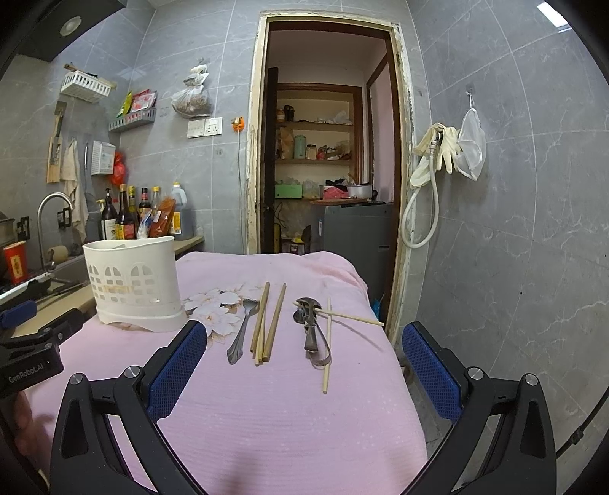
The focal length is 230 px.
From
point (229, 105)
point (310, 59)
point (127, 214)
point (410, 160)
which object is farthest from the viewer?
point (310, 59)

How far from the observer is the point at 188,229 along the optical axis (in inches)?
37.18

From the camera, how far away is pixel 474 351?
2.032ft

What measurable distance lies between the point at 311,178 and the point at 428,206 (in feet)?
4.830

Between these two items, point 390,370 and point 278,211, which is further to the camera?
point 278,211

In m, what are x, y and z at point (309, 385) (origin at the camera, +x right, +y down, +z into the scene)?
(0.008, 0.134, 0.214)

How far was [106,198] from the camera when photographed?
0.762 meters

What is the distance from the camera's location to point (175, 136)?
890mm

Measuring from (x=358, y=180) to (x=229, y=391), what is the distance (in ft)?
7.200

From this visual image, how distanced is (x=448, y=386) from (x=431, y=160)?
37.99 inches

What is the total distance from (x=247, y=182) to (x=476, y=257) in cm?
96.7

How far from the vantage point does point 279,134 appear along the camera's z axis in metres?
2.103

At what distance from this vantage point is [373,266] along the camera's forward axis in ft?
4.791

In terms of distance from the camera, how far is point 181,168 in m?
0.931

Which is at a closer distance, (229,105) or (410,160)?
(229,105)

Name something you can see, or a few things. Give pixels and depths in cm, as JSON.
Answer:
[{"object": "pink cloth", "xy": [289, 411], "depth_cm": 17.9}, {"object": "white caddy", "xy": [133, 284], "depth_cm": 26.4}]

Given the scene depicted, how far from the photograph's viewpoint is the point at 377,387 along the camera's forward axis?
0.203 metres

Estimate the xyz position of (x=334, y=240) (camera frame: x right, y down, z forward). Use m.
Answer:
(0.193, -0.082, 1.392)
